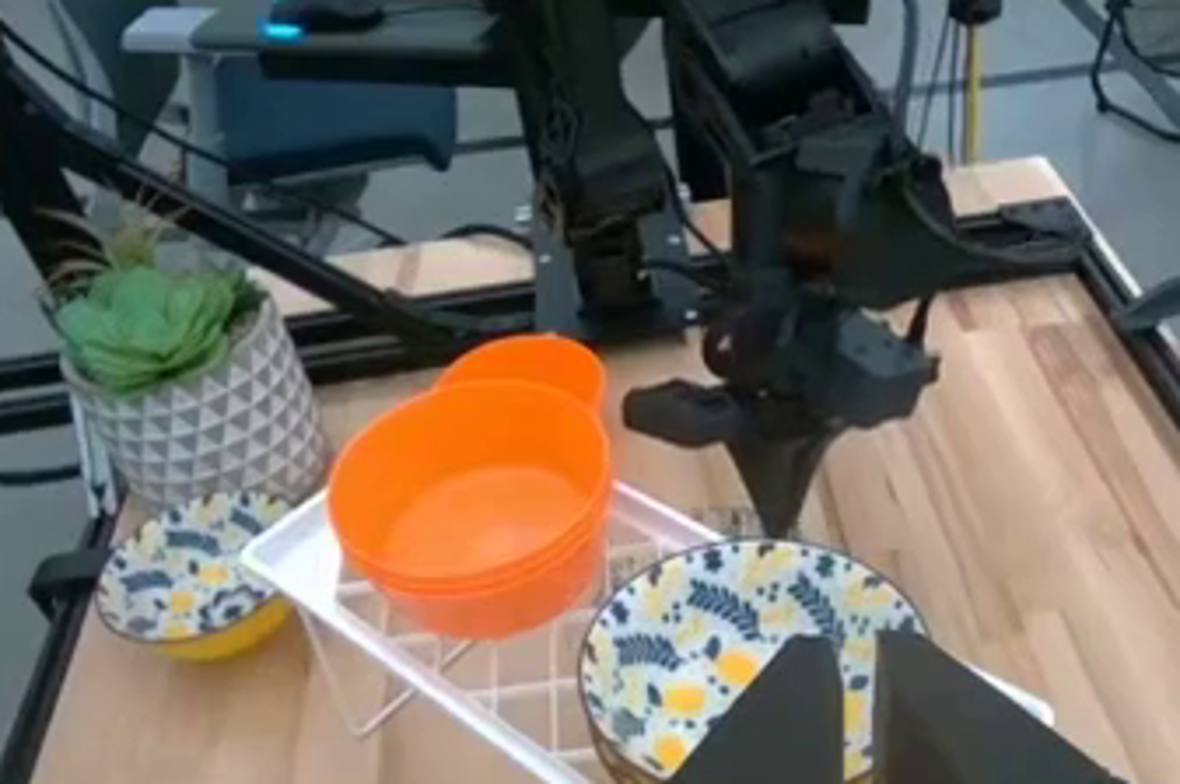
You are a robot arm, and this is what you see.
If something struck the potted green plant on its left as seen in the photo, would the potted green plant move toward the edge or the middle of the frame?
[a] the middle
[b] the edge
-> a
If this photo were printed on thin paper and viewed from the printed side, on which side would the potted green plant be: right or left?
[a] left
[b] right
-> a
